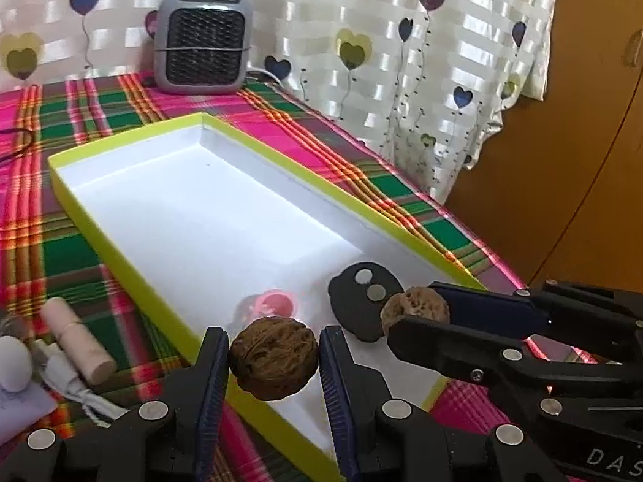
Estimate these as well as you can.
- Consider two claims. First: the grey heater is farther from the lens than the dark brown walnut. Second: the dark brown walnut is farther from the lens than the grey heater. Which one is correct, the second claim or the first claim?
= the first claim
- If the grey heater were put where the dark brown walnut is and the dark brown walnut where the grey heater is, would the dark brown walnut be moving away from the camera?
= yes
